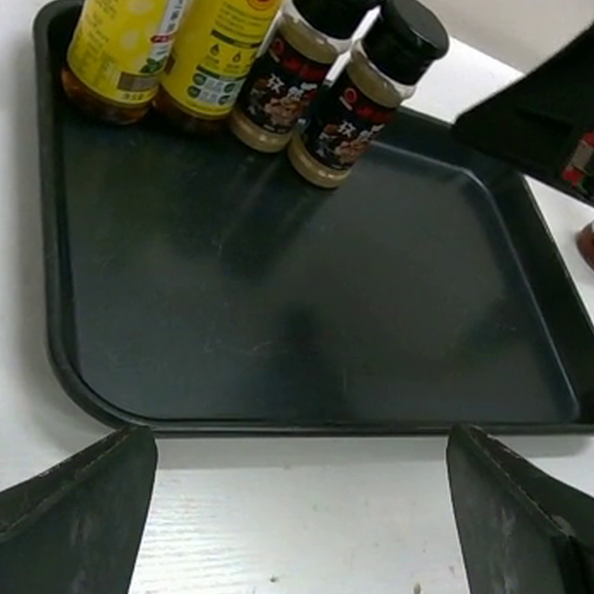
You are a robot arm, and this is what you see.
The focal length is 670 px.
width of the black cap seen at (405,41) (cm):
3.9
